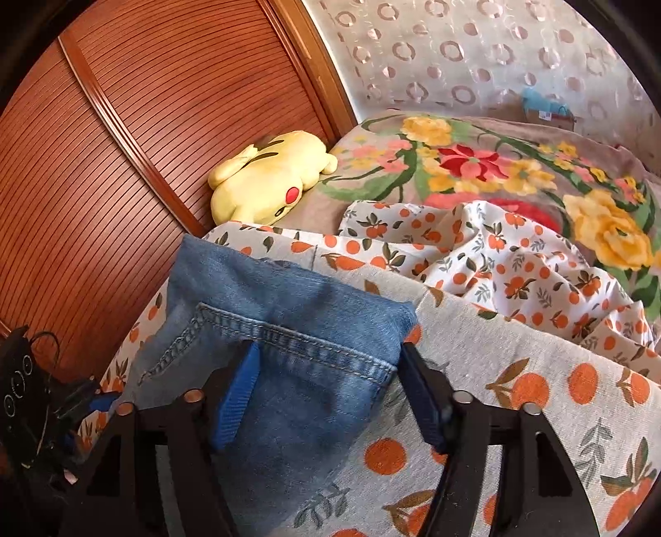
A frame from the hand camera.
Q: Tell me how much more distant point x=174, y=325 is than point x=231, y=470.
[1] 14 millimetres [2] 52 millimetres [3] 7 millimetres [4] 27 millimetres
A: [2]
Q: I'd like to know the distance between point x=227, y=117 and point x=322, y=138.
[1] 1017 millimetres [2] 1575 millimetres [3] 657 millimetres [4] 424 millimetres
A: [4]
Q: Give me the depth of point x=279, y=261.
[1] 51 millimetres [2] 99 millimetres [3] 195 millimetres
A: [3]
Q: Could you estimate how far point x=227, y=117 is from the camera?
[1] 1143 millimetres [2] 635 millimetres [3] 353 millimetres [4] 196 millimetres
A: [2]
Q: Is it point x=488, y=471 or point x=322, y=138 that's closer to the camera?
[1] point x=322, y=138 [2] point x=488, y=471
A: [2]
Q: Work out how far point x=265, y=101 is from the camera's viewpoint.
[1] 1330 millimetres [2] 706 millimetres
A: [2]
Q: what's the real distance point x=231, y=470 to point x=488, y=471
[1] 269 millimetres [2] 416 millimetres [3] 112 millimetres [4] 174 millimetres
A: [3]
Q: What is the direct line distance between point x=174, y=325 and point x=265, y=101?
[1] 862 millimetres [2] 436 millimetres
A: [1]
